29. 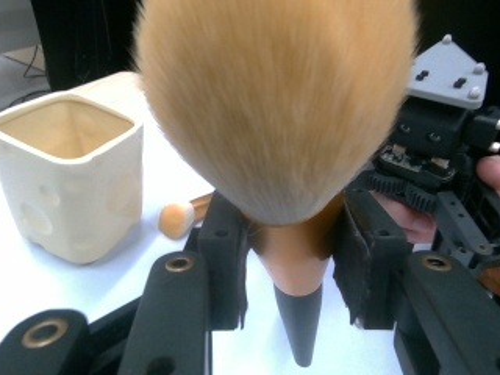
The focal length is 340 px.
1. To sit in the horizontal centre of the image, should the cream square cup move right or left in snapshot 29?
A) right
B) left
A
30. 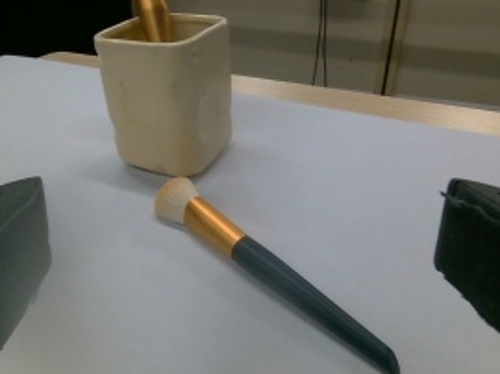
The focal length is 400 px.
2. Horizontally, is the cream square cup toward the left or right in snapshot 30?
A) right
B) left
B
